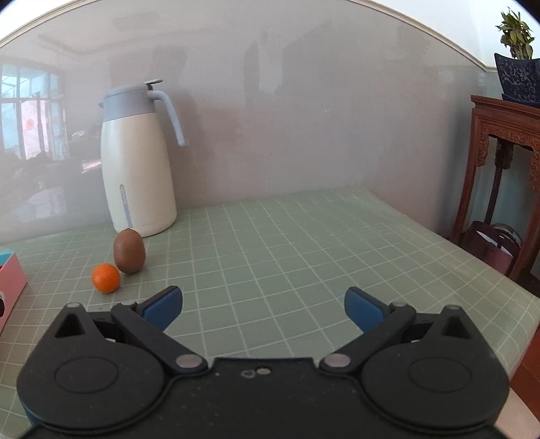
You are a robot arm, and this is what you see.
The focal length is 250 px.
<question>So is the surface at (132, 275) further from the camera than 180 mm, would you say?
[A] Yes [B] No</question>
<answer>A</answer>
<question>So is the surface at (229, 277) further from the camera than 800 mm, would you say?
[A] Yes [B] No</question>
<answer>B</answer>
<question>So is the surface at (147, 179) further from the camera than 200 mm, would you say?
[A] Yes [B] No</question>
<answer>A</answer>
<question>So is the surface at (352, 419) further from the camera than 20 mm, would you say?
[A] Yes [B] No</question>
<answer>A</answer>
